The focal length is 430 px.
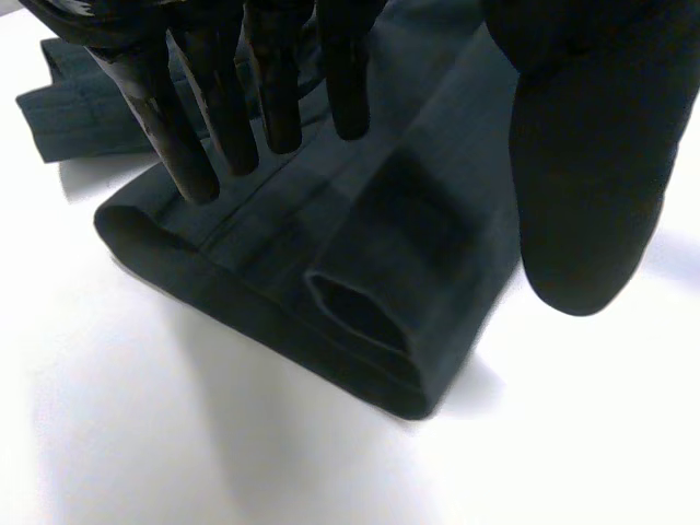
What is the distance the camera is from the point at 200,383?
28.0cm

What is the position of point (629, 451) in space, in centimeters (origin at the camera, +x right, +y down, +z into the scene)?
(16.9, 11.2, 25.8)

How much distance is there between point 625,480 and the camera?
25.0 cm

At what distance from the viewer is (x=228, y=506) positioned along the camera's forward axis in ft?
0.808

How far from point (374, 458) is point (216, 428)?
0.329 feet

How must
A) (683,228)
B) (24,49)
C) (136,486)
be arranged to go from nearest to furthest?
(136,486)
(683,228)
(24,49)

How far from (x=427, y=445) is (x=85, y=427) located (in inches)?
8.39

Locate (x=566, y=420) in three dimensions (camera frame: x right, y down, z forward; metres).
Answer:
(0.135, 0.097, 0.267)

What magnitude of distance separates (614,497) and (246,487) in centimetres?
21.4

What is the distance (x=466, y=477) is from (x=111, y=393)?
22.9 centimetres

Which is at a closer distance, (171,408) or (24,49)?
(171,408)

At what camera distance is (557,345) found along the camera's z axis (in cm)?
29.1

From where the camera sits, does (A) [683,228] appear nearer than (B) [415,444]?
No

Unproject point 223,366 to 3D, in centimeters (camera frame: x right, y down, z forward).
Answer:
(-8.5, 6.7, 28.5)

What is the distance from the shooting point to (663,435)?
262mm

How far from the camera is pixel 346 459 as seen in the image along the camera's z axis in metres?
0.258

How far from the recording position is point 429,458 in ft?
0.843

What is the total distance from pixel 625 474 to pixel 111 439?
0.312m

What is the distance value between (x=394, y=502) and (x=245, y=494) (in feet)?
0.285

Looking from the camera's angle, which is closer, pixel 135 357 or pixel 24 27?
pixel 135 357

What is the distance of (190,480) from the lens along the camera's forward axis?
25.3 cm

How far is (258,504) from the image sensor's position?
24.7 cm

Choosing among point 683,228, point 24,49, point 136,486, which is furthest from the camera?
point 24,49
